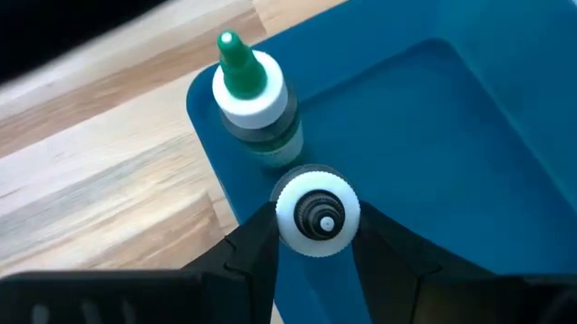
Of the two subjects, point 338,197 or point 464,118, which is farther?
point 464,118

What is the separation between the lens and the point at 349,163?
19.9 cm

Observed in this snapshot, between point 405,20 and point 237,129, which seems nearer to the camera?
point 237,129

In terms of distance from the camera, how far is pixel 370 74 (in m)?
0.212

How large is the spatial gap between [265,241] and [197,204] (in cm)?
14.0

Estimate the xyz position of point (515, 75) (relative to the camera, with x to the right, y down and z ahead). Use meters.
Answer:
(0.138, -0.052, 0.177)

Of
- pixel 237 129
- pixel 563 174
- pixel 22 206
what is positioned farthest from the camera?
pixel 22 206

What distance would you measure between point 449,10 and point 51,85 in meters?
0.299

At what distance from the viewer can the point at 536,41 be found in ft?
0.513

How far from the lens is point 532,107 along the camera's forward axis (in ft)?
0.578

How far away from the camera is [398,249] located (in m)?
0.068

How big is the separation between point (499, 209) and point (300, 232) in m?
0.156

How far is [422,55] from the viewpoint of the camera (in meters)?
0.211

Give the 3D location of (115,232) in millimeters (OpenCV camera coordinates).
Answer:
(-120, 49, 205)

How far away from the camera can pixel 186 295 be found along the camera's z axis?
35mm

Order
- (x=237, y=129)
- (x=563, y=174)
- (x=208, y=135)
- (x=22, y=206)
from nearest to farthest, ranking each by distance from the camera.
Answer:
1. (x=237, y=129)
2. (x=208, y=135)
3. (x=563, y=174)
4. (x=22, y=206)

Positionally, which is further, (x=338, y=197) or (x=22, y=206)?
(x=22, y=206)

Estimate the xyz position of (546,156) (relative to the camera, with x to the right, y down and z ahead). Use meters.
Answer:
(0.160, -0.004, 0.181)

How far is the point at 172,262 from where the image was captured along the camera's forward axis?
196 millimetres

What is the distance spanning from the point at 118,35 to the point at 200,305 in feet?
0.879

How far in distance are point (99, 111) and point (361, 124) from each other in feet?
0.644

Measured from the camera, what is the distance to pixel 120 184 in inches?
8.34

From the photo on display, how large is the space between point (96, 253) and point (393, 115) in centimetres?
22.4
